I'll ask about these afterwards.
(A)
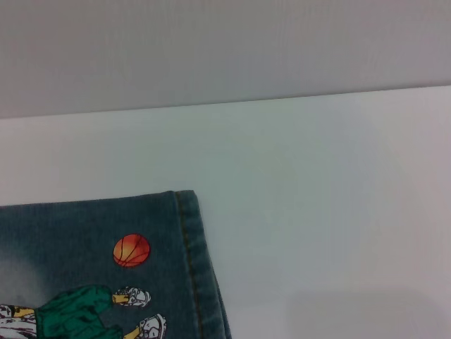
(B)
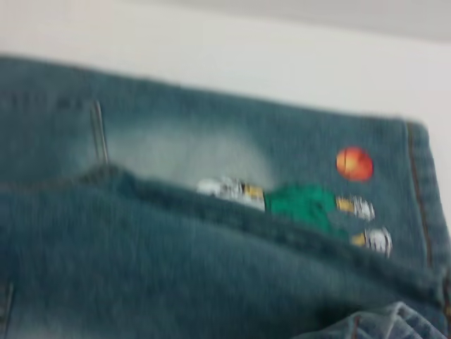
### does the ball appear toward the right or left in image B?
right

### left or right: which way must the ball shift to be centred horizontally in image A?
right

